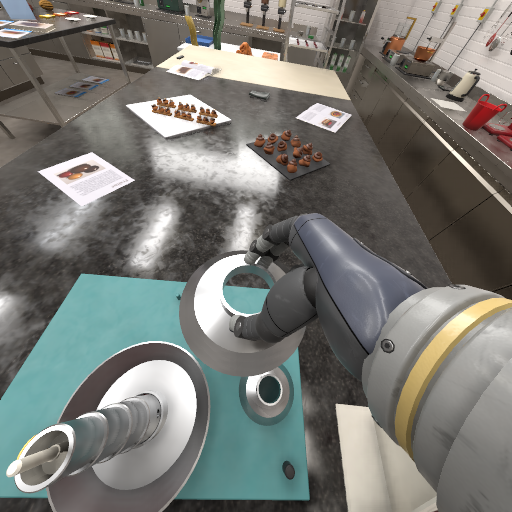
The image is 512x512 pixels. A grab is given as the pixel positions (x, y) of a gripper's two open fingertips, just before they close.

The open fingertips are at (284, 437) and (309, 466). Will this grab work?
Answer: No

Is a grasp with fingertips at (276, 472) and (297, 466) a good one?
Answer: Yes

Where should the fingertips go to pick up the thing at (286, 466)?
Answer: [[279, 479], [294, 457]]

